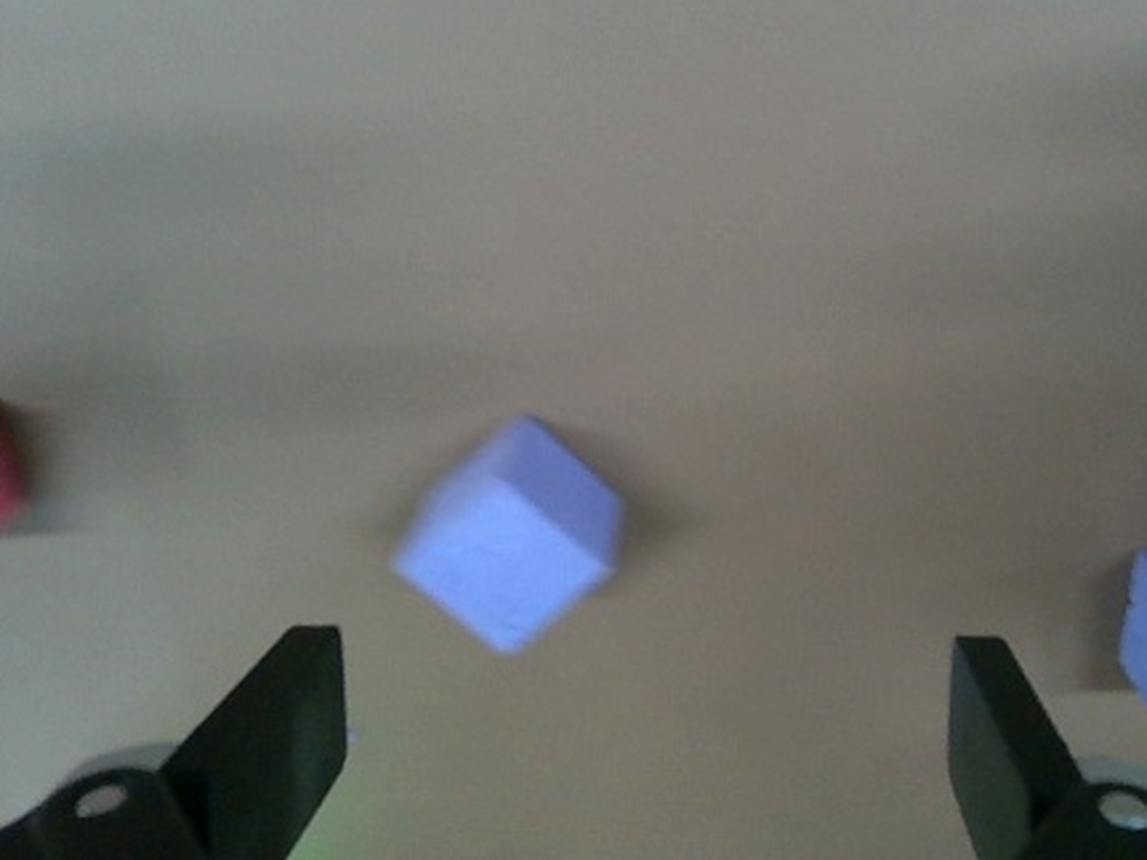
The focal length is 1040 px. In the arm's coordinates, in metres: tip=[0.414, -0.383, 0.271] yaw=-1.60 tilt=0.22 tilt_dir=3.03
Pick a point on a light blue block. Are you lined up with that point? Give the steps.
Light blue block: at (512, 536)
Spot straight below the gripper: (698, 245)
Error right in the picture ≈ -0.074 m
Error up in the picture ≈ -0.101 m
Picture right, in the arm's axes = (cos(yaw), sin(yaw)) = (cos(-1.60), sin(-1.60)) = (-0.029, -1.000)
Picture up, in the arm's axes = (-sin(yaw), cos(yaw)) = (1.000, -0.029)
Move = error right · picture right + error up · picture up = -0.074 · (-0.029, -1.000) + (-0.101) · (1.000, -0.029) = (-0.099, 0.077) m
Target = tip + move = (0.414, -0.383) + (-0.099, 0.077) = (0.315, -0.306) m
Distance to move = √((-0.099)² + 0.077²) = 0.125 m
Lined up (within 0.02 m)? 0.125 ≥ 0.02, so no
